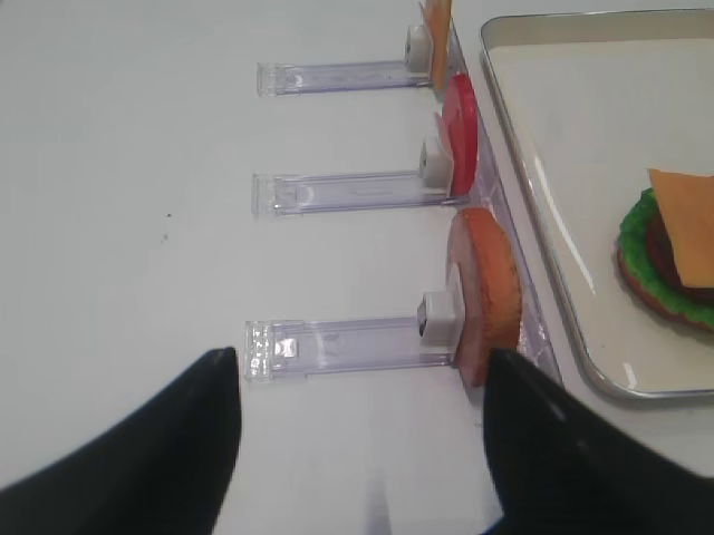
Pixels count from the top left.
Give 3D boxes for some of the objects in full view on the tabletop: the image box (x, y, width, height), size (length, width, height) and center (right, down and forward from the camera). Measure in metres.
- clear plastic dispenser rack: [252, 74, 225, 144]; [0.156, 0.056, 0.080]; [-0.001, -0.079, 0.378] m

